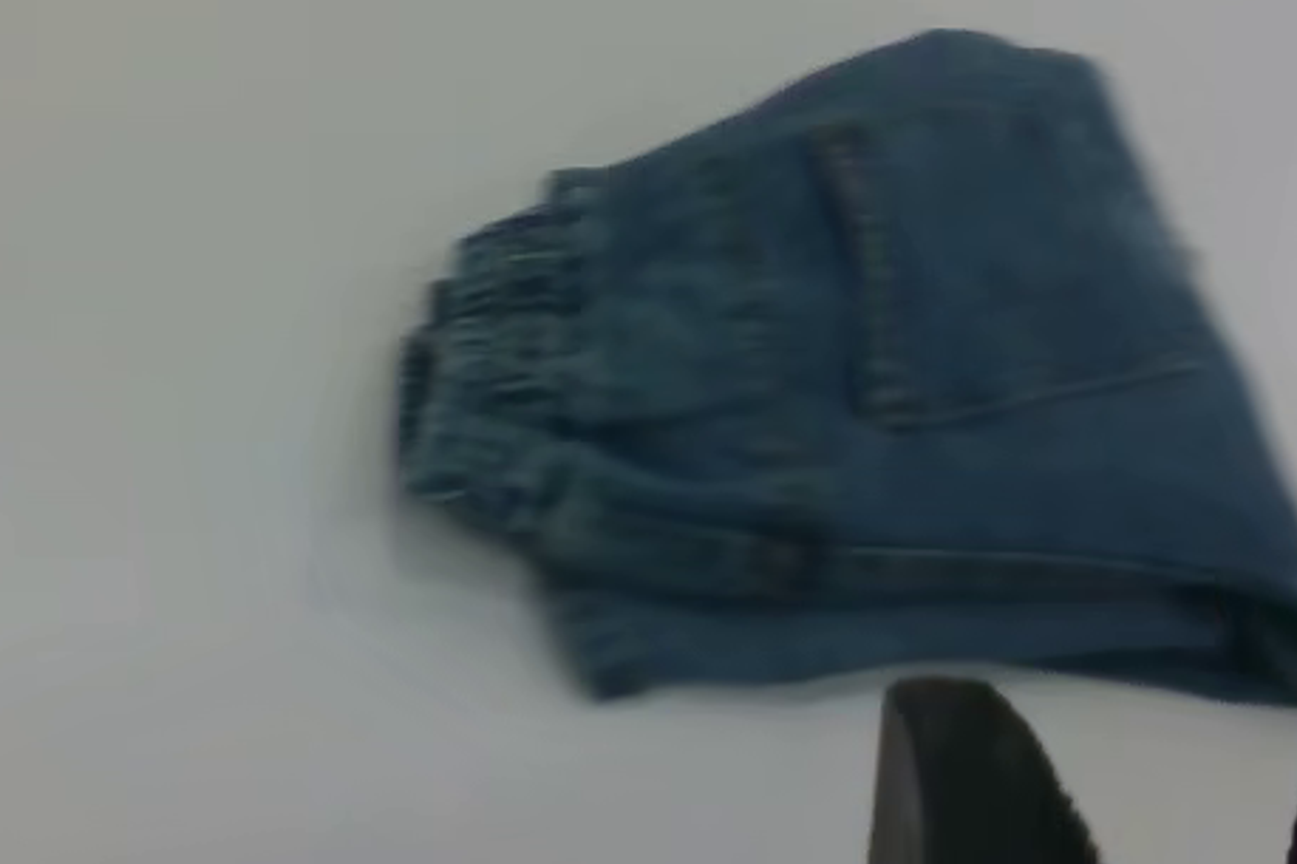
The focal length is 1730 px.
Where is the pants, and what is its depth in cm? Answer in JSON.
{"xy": [916, 400], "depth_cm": 55.8}
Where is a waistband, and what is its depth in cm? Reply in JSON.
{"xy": [491, 358], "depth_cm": 56.1}
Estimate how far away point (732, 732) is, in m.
0.530
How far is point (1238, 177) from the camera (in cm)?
69.6
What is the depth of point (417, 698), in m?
0.531
